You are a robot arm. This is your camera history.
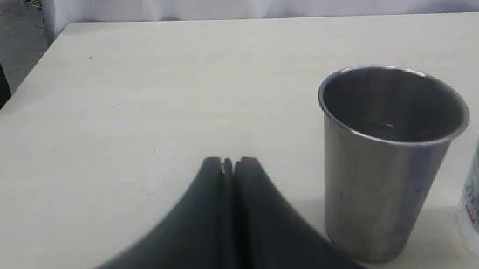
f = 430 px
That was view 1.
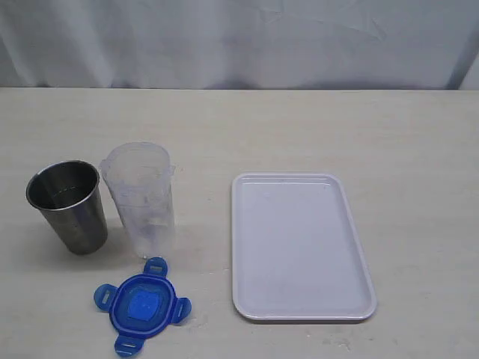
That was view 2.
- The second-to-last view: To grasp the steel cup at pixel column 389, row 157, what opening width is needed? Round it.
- ~7 cm
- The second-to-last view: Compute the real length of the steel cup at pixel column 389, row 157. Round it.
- ~13 cm
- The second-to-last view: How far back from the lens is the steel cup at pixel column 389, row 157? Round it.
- ~24 cm
